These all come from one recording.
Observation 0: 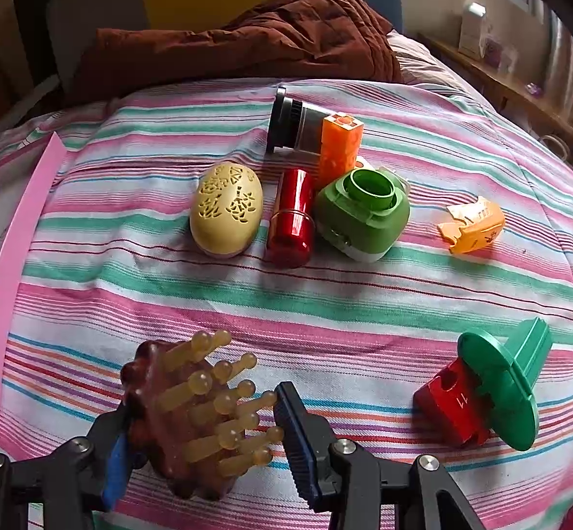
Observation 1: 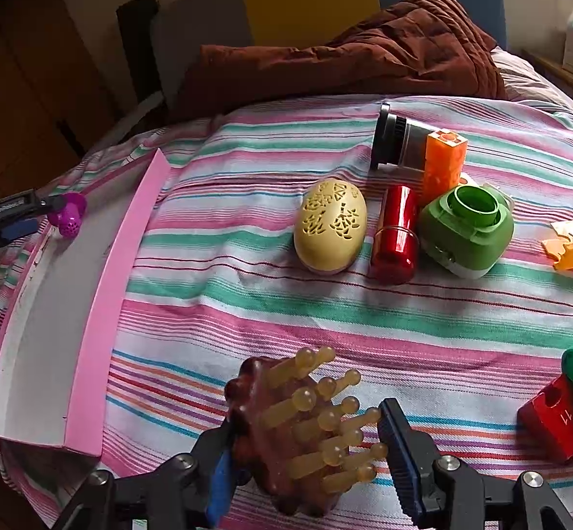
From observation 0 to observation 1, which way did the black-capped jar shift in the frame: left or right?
right

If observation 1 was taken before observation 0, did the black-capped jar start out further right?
yes

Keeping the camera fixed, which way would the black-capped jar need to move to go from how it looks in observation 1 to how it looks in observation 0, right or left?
left

